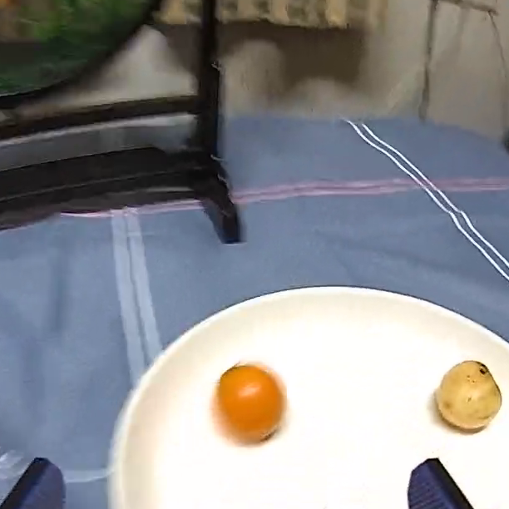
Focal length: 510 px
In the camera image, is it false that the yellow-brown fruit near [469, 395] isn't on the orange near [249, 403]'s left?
No
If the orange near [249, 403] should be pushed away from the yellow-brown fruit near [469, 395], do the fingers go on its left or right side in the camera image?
Right
